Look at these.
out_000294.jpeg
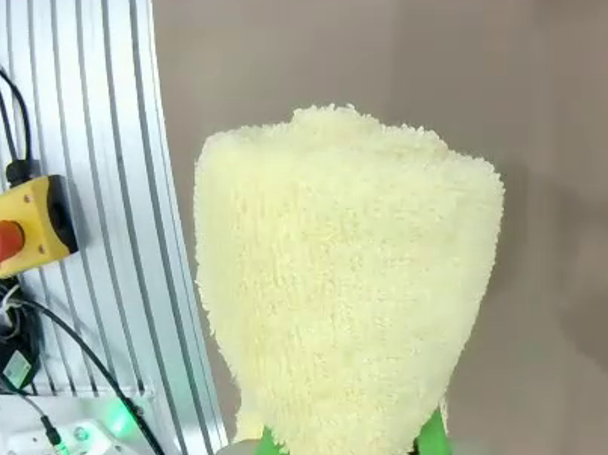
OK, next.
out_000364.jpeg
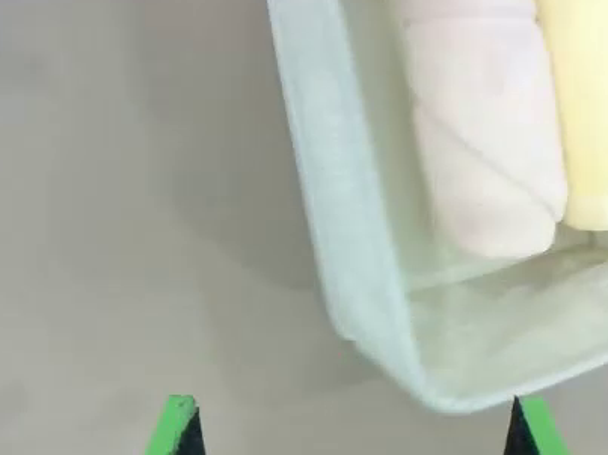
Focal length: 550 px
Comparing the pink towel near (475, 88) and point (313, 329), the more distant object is point (313, 329).
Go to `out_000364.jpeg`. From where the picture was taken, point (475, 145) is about 278 millimetres away.
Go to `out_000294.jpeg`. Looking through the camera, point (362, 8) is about 294 millimetres away.
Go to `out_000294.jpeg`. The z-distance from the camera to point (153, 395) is 526 millimetres.
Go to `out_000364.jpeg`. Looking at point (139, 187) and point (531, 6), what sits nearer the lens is point (531, 6).
